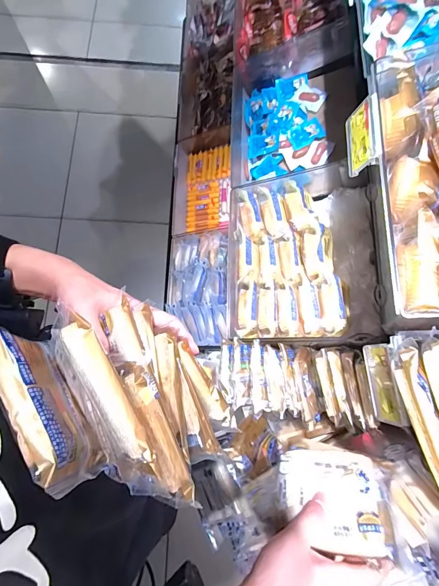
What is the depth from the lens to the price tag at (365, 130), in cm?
37.5
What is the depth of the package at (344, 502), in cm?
35.7
